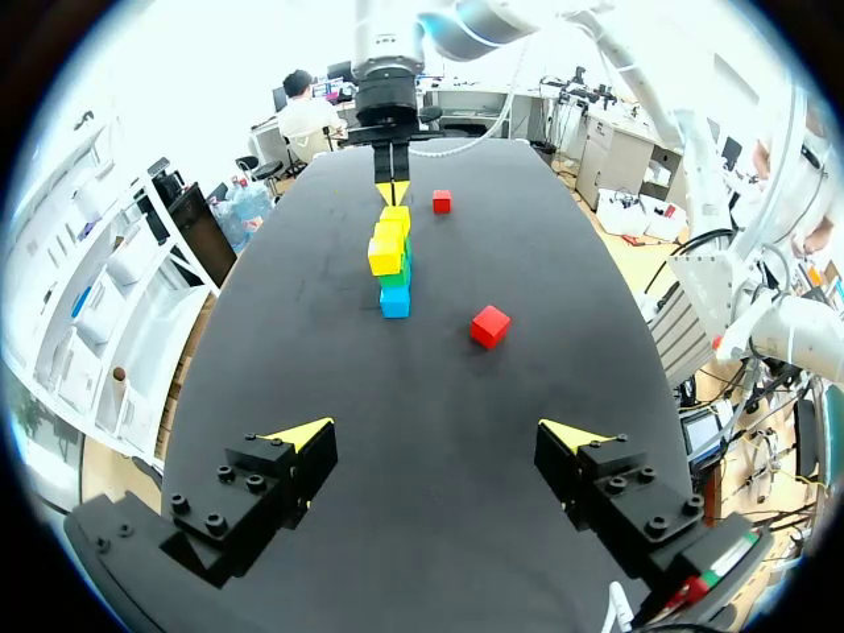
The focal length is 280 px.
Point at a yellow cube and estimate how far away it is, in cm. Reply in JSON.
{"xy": [385, 256], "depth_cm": 28.0}
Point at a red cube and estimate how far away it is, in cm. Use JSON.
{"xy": [491, 323], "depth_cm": 29.3}
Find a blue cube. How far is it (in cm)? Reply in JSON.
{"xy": [393, 297], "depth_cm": 31.8}
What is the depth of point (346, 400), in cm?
27.8
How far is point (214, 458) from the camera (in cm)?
22.8
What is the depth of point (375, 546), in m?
0.188
